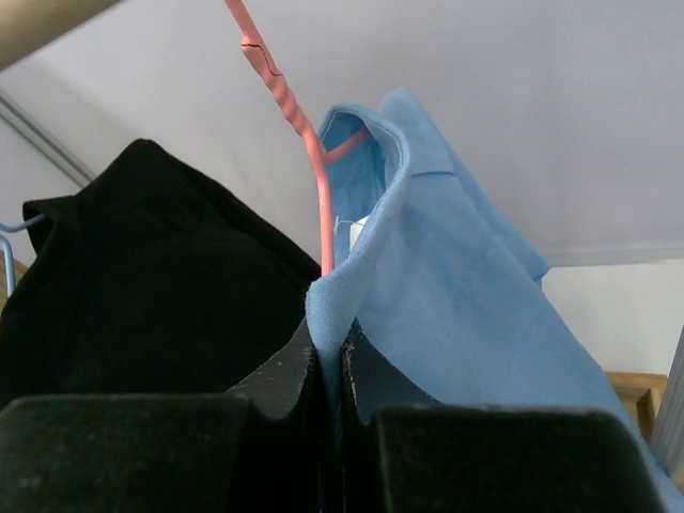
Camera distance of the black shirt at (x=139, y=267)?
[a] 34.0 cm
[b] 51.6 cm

a

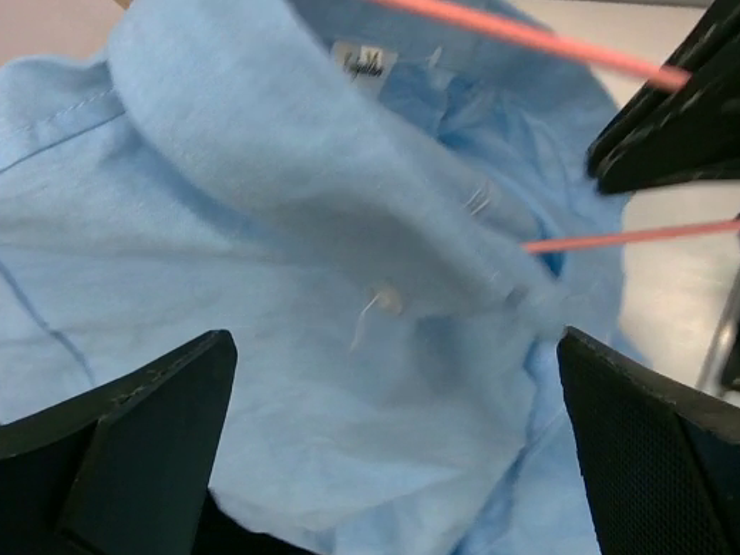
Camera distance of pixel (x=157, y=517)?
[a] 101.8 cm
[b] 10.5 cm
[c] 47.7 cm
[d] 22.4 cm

b

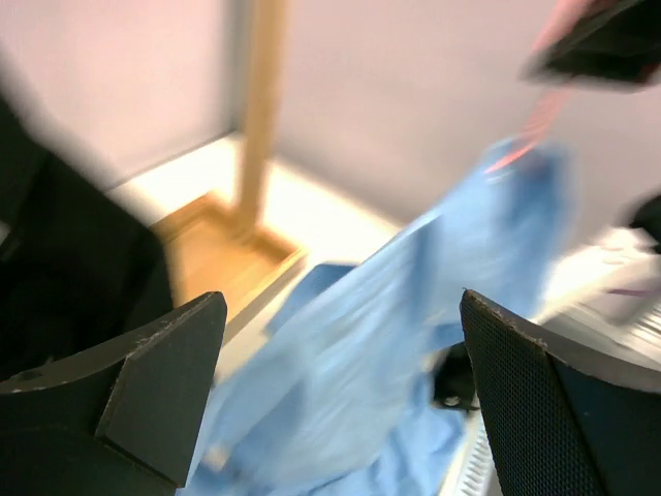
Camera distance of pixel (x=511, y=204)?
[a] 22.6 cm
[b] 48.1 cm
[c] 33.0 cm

c

